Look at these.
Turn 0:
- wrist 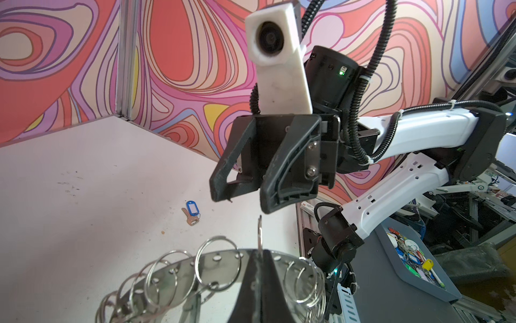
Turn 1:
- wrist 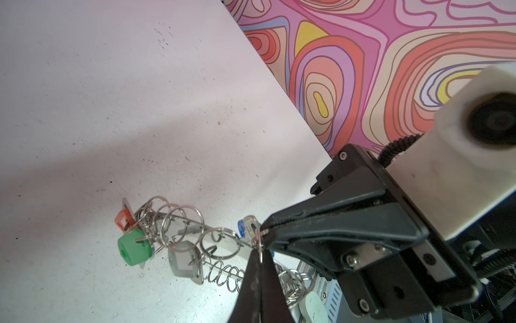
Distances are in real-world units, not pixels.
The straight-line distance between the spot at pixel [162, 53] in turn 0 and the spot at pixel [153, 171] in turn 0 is 38.3 centimetres.
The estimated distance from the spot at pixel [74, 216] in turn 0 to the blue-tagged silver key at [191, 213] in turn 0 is 20.6 centimetres.
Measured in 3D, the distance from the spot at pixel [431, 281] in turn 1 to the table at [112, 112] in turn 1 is 39.1 centimetres.
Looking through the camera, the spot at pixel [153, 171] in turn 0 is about 50.0 centimetres away.
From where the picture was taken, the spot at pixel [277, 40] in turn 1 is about 62.9 centimetres away.
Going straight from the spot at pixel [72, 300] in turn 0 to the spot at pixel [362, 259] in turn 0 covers 64.6 centimetres.
